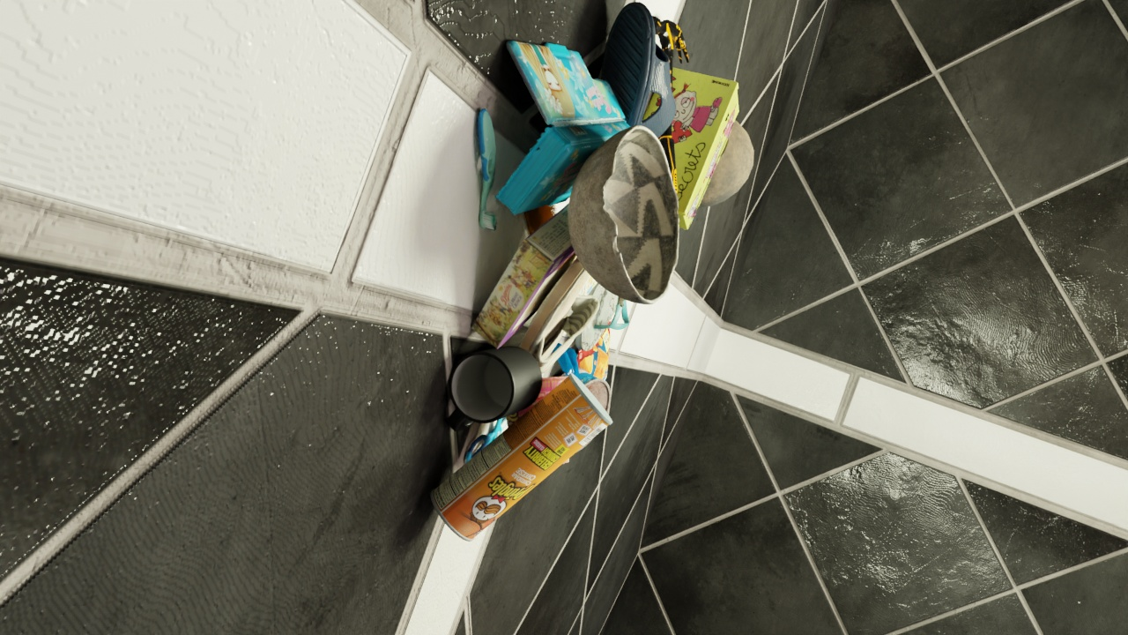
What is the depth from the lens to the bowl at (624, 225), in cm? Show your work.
Edges: (627, 128), (640, 304)
Physical span across the line of sight ≈ 18.0 cm
Apparent span = sqrt((640 - 627)^2 + (304 - 128)^2) = 176 px
Focal length ≈ 810 px
Distance = focal length * physical span / apparent span = 810 * 18.0 / 176 = 82.8 cm
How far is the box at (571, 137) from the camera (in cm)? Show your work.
Edges: (519, 41), (519, 214)
Physical span across the line of sight ≈ 18.2 cm
Apparent span = 214 - 41 = 173 px
Distance = focal length * physical span / apparent span = 810 * 18.2 / 173 = 85.2 cm
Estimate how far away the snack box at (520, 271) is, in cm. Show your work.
Edges: (566, 207), (476, 332)
Physical span across the line of sight ≈ 17.2 cm
Apparent span = sqrt((566 - 476)^2 + (332 - 207)^2) = 154 px
Distance = focal length * physical span / apparent span = 810 * 17.2 / 154 = 90.5 cm
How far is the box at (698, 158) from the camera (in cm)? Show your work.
Edges: (696, 71), (685, 230)
Physical span across the line of sight ≈ 24.0 cm
Apparent span = sqrt((696 - 685)^2 + (230 - 71)^2) = 159 px
Distance = focal length * physical span / apparent span = 810 * 24.0 / 159 = 122.3 cm
